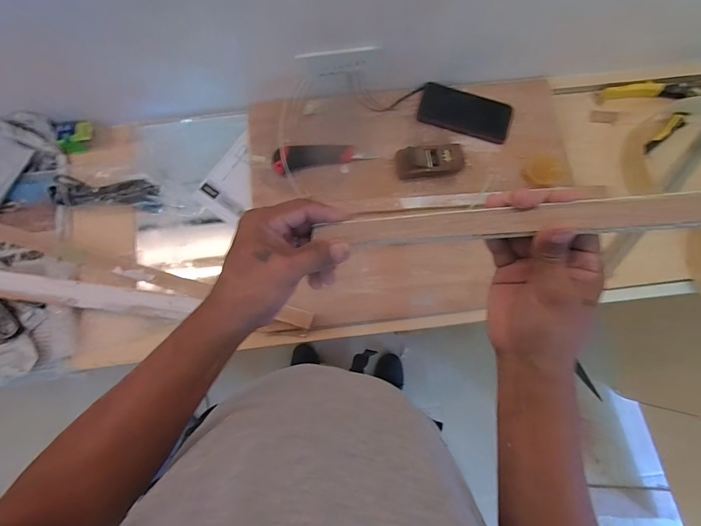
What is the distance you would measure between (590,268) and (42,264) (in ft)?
2.437

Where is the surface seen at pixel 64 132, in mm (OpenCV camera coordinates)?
(-465, -213, 586)

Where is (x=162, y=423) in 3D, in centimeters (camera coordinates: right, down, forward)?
(-15.1, 12.9, 29.0)

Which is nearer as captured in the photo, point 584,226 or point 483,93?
point 584,226

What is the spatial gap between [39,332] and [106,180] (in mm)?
257

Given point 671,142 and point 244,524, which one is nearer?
point 244,524

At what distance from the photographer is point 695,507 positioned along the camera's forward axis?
3.611 ft

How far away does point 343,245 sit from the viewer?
0.979 feet

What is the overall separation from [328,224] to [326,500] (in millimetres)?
205

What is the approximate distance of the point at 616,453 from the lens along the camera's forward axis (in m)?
1.250

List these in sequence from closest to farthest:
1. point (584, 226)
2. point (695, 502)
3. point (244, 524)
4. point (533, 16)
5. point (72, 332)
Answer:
point (244, 524), point (584, 226), point (72, 332), point (533, 16), point (695, 502)

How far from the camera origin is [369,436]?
0.903ft

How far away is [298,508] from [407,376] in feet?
3.799

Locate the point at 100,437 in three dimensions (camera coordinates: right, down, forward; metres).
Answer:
(-0.189, 0.132, 0.273)

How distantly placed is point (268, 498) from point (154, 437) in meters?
0.136

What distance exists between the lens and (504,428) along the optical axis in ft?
1.020

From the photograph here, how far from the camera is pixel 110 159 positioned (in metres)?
0.598

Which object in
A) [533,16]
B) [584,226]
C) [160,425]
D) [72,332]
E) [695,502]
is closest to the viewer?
[584,226]

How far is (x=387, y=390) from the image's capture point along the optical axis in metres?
0.366

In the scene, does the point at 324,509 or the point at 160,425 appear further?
the point at 160,425

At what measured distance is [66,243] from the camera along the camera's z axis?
58.5cm

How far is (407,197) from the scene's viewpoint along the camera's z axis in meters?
0.595

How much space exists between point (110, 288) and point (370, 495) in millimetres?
514
